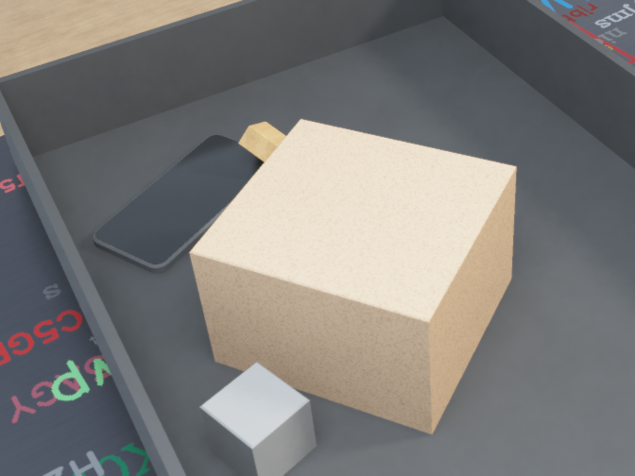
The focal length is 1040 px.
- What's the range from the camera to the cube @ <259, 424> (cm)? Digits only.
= 55.0
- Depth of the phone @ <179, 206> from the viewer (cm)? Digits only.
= 74.8
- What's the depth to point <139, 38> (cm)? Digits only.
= 80.6
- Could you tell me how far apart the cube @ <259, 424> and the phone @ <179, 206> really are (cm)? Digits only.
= 24.2
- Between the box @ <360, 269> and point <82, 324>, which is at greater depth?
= point <82, 324>
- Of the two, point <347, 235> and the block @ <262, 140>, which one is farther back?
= block @ <262, 140>
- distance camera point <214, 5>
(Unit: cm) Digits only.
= 250.8
